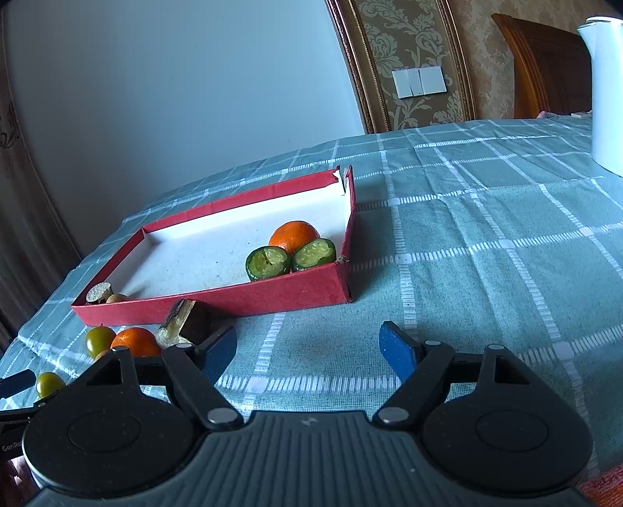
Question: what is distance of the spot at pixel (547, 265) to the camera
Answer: 158 mm

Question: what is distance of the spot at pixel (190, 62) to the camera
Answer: 702 mm

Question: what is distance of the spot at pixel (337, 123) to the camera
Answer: 844 mm

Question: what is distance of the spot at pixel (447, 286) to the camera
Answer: 179 mm

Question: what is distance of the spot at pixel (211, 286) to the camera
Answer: 264 mm

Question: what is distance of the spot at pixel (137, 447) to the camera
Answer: 40 mm

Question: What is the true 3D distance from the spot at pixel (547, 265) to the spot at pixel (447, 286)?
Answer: 83 mm

